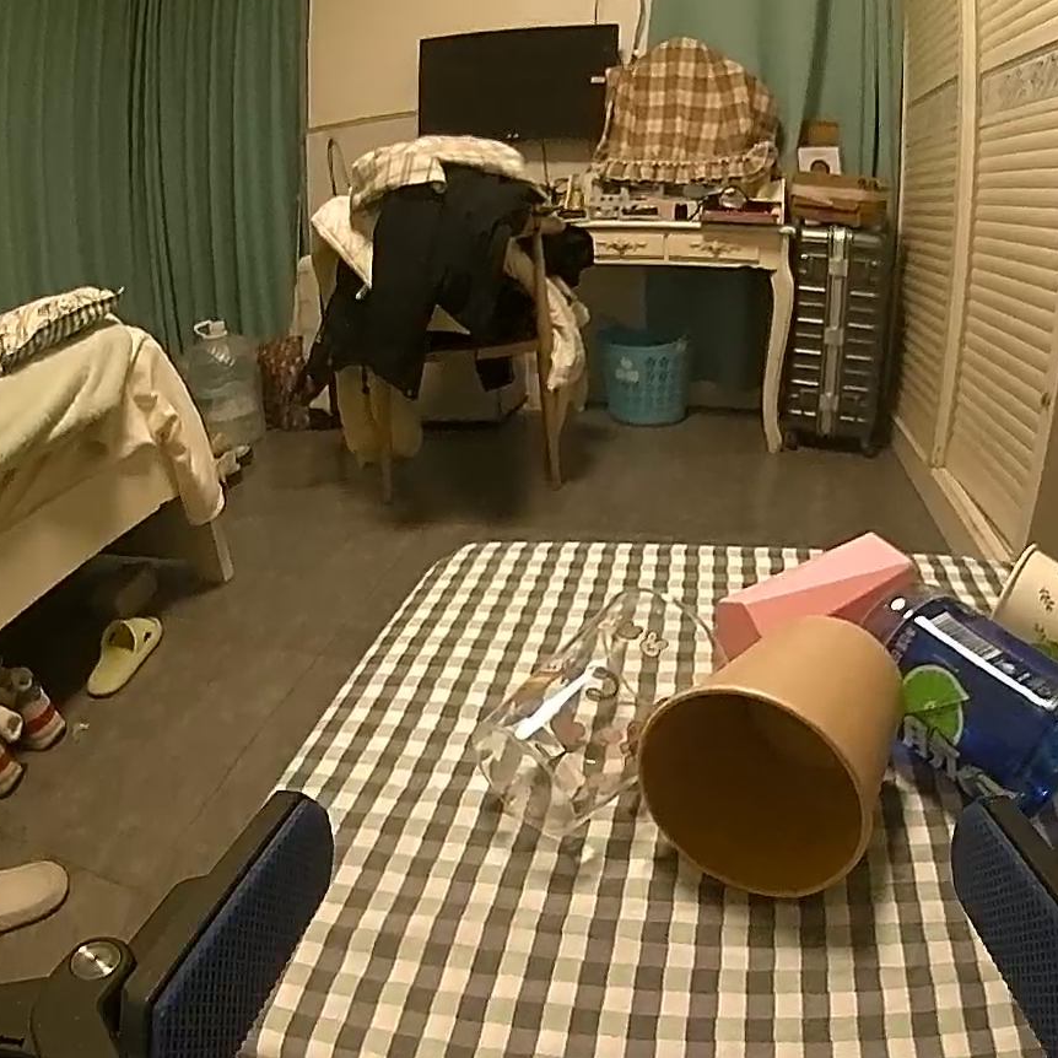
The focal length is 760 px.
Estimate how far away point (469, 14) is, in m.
2.085
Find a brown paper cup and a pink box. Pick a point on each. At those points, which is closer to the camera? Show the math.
Brown paper cup: at (772, 757), depth ~ 31.3 cm
Pink box: at (809, 590), depth ~ 36.2 cm
Compare the depths: 31.3 < 36.2
Closer: brown paper cup
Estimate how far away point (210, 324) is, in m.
2.231
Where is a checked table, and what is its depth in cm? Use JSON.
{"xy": [669, 1035], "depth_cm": 20.9}
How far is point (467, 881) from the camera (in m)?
0.265
